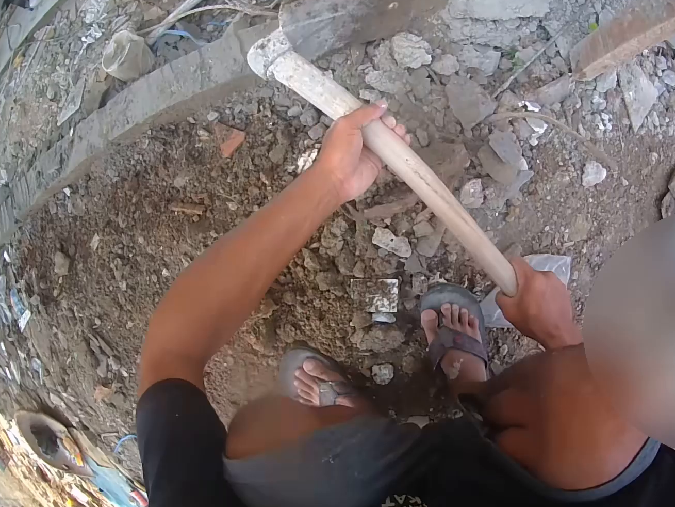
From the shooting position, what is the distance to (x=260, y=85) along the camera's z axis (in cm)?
57.2

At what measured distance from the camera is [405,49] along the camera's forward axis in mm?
437

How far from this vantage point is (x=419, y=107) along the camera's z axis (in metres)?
0.502

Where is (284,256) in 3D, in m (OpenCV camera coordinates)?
(-0.056, 0.003, 0.333)

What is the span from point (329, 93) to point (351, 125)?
6.8 cm

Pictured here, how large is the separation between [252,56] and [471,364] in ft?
1.977

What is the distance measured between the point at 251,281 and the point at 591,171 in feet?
2.007

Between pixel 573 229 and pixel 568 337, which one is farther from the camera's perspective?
pixel 573 229

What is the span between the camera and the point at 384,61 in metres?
0.474

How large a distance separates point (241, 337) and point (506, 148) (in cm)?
58.0

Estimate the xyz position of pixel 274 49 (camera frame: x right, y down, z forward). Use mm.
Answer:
(-96, -263, 351)

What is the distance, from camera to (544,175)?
0.483m

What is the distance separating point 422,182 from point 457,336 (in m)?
0.302

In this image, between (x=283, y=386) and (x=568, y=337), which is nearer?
(x=568, y=337)

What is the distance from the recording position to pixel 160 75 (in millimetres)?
513

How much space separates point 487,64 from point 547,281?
418 mm

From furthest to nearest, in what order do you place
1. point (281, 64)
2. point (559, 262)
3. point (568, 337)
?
point (559, 262), point (281, 64), point (568, 337)

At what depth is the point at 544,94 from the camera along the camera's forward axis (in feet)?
1.382

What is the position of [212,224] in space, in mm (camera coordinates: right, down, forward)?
(-252, -55, 601)

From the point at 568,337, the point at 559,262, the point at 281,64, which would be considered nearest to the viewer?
the point at 568,337

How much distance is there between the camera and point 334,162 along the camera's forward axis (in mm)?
331

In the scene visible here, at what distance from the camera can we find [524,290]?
1.130 ft

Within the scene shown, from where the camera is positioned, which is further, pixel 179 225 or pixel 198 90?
pixel 179 225
